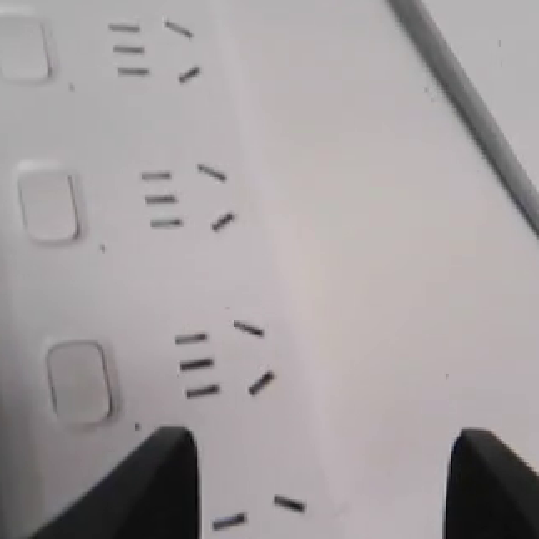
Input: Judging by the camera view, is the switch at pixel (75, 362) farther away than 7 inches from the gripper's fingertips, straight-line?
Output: no
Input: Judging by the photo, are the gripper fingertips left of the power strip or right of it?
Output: right
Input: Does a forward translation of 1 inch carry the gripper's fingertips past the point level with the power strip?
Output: no
